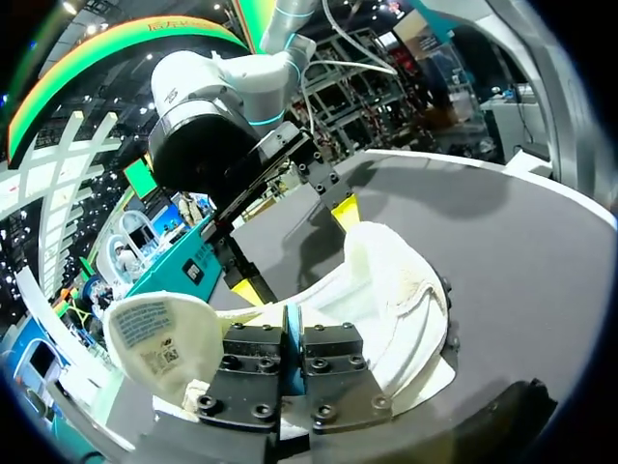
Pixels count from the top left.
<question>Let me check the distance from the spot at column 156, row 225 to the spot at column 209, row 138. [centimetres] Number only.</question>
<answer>658.9</answer>
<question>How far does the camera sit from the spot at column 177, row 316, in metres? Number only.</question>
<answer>0.086</answer>
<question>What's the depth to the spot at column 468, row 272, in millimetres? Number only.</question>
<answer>142</answer>
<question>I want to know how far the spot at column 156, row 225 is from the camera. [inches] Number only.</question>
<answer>199.8</answer>
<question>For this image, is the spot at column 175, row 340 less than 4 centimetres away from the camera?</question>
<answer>No</answer>
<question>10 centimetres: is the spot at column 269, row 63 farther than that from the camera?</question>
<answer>Yes</answer>
